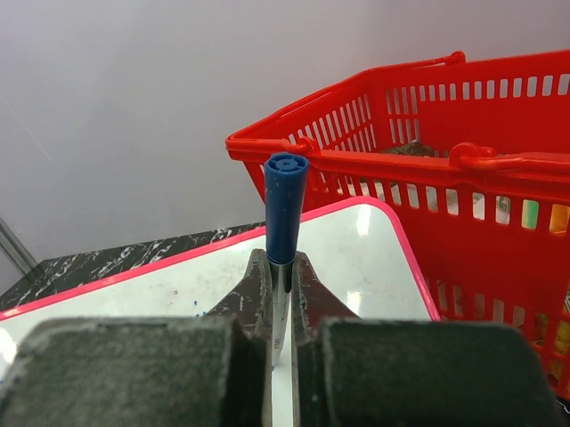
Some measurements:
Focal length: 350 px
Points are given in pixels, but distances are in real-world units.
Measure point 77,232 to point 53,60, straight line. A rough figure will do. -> Somewhere around 38 centimetres.
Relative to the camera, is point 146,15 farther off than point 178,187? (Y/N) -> N.
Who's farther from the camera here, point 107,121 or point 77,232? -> Point 77,232 is further away.
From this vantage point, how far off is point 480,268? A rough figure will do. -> It's about 27 centimetres away.
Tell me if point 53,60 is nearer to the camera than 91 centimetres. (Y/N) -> Y.
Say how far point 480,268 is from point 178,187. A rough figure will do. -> Roughly 60 centimetres in a straight line.
